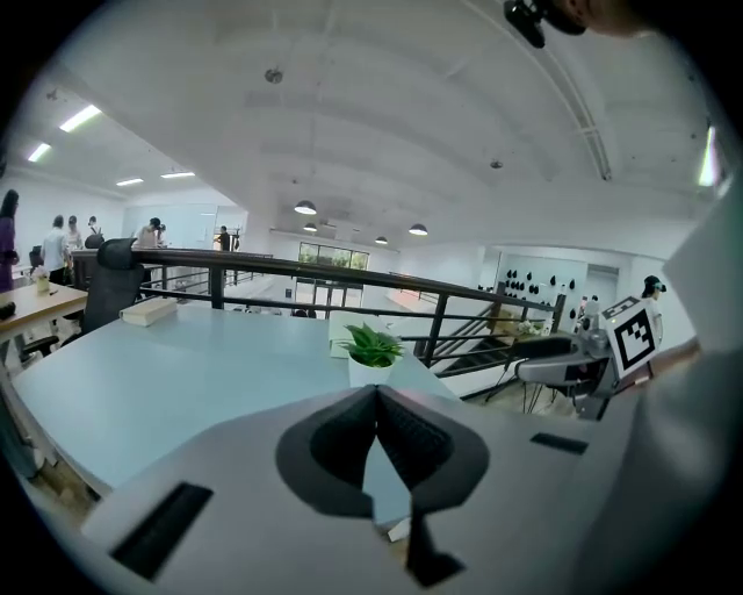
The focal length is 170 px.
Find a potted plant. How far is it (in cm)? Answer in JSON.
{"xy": [375, 352], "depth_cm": 37.5}
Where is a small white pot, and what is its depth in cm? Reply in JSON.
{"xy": [362, 374], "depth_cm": 36.2}
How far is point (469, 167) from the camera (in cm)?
292.6
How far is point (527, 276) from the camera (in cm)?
405.3
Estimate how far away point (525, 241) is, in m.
2.81
